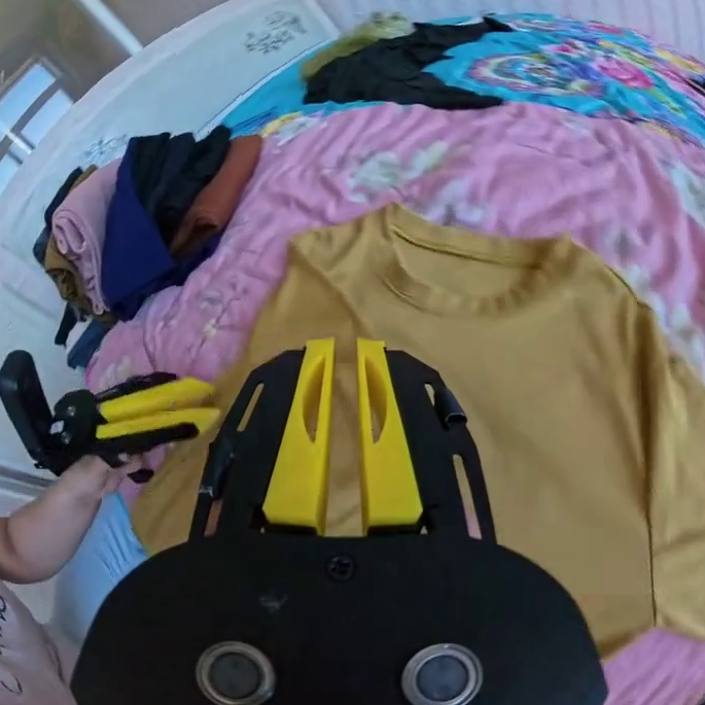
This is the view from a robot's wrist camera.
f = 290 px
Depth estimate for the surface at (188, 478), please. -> That's 0.269 metres.
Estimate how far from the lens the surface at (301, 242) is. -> It's about 0.310 metres away.
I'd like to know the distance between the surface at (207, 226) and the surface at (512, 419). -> It comes to 0.474 metres.
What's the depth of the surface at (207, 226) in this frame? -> Roughly 0.400 metres from the viewpoint.
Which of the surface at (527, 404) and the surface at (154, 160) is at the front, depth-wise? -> The surface at (527, 404) is nearer the lens.
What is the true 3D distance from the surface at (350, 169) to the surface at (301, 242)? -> Somewhere around 0.151 metres.
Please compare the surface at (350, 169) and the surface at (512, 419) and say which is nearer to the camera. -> Pretty sure it's the surface at (512, 419).
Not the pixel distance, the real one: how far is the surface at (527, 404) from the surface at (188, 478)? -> Estimated: 0.330 metres.
